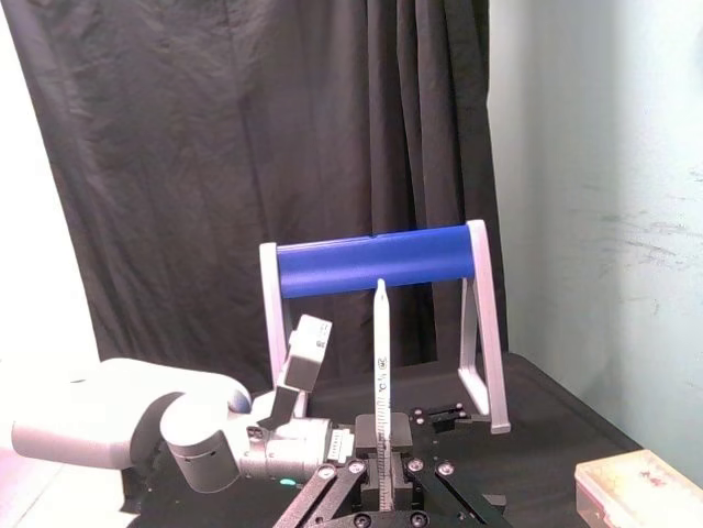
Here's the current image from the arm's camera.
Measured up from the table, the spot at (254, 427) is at 16 centimetres.
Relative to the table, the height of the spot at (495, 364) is 9 centimetres.
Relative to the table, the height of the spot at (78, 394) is 19 centimetres.
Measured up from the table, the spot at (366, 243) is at 27 centimetres.
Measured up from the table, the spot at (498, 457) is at 0 centimetres.
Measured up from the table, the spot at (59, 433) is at 17 centimetres.
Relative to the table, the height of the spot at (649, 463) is 5 centimetres.
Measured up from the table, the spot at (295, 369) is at 23 centimetres.
